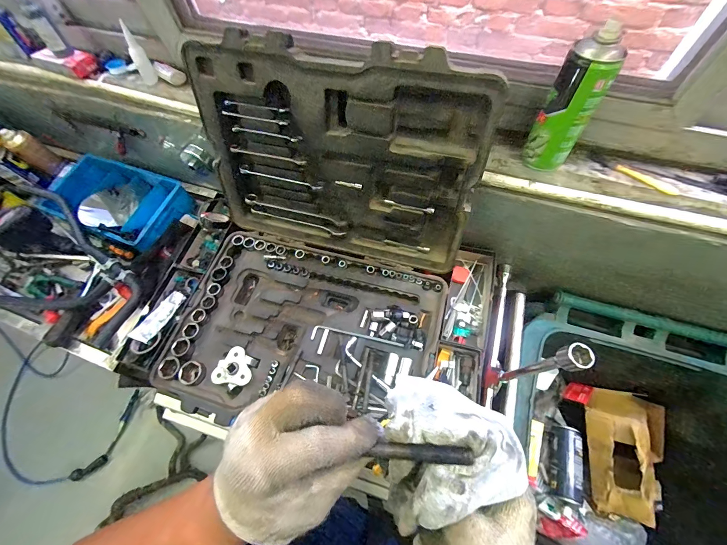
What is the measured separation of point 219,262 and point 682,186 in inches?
32.38

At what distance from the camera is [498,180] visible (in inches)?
20.58

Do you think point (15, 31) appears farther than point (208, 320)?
Yes

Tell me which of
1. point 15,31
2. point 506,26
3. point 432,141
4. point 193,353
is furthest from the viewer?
point 506,26

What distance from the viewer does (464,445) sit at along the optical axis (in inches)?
8.32

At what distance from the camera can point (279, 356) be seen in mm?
609

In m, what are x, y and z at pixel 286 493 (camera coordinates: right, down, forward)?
(-0.051, 0.145, 0.206)

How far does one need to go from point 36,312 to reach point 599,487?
1.367 meters

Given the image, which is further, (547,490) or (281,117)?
(547,490)

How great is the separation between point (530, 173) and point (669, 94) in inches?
7.45

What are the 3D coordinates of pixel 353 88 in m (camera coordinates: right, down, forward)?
(-0.015, -0.270, 0.461)

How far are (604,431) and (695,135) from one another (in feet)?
2.050

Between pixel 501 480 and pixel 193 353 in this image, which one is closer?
pixel 501 480

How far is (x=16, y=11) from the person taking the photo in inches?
29.94

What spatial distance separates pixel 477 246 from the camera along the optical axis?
2.197 feet

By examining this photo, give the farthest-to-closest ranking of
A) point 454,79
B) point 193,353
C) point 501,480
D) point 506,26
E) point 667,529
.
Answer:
point 506,26 → point 667,529 → point 193,353 → point 454,79 → point 501,480

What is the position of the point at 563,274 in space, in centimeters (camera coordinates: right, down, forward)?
(42.6, 0.3, 66.9)

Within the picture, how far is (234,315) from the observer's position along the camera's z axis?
649mm

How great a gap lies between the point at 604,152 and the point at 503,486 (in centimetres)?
54.9

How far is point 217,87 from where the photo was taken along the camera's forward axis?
0.522m

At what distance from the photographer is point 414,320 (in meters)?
0.611

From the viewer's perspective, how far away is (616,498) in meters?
0.683
